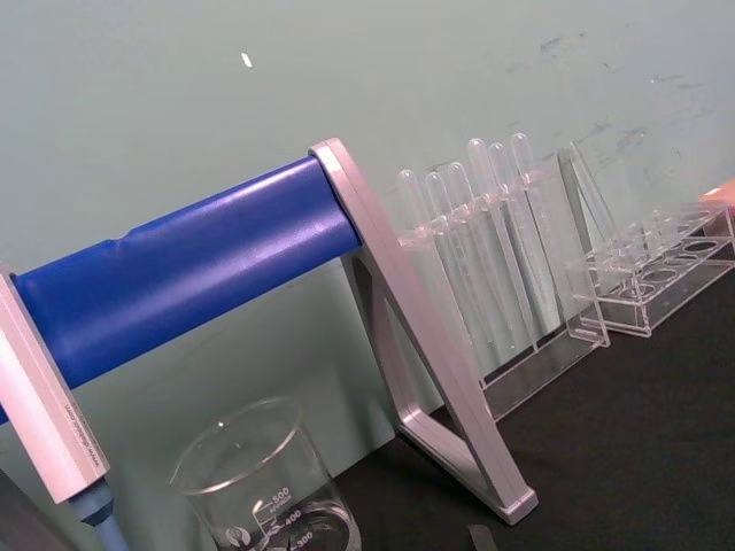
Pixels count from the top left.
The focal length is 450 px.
The distance between the lens and point 519,138 is 562 millimeters.
Point 86,111 has a depth from the camera of 399 millimeters.
From where the picture was taken, point 426,528 is about 384 millimeters away.
In camera coordinates, point 128,156 has a depth of 415 millimeters.
Point 677,340 sits 466 millimeters from the camera.
As for point 82,356 and point 703,261, the farther away is point 703,261.
Point 82,356 and point 703,261 are 669 millimeters apart.
